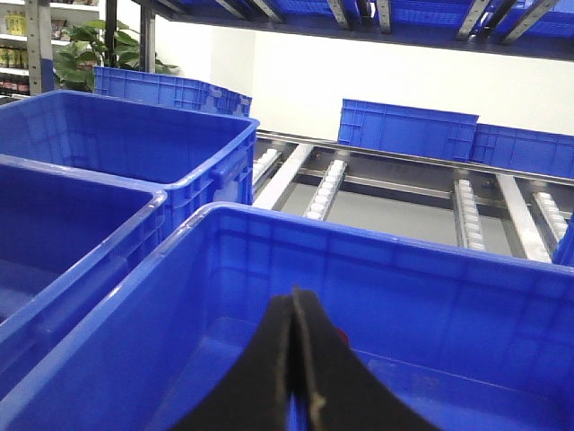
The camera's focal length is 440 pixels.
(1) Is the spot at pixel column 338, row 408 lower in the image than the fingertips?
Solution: Yes
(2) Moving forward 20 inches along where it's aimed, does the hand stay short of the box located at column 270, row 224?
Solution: No
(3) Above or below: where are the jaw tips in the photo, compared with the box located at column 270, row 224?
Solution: Below
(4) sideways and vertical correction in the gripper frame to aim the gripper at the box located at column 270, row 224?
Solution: Left 0.8 inches and down 4.7 inches
